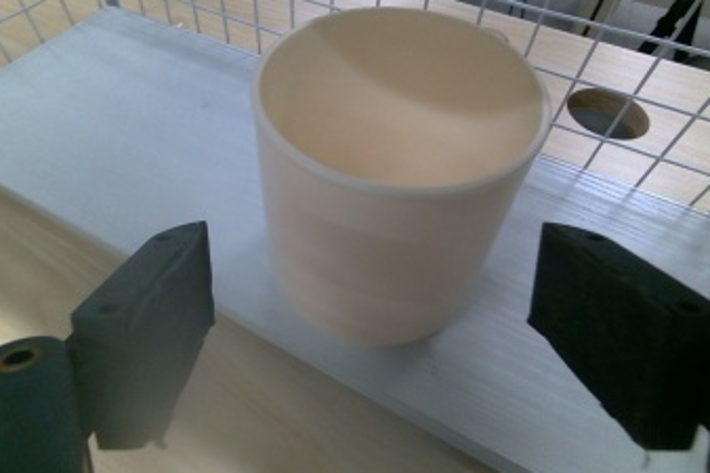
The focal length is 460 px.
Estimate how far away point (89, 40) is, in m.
0.303
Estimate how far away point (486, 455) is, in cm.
15.8
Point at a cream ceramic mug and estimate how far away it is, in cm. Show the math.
Position in the image: (404, 110)
Endpoints: (300, 310), (444, 15)
Apparent size = sqrt((444 - 300)^2 + (310 - 15)^2) = 328 px
Actual size ≈ 11.0 cm
Distance = focal length * actual size / apparent size = 460 * 11.0 / 328 = 15.4 cm
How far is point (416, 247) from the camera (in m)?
0.097
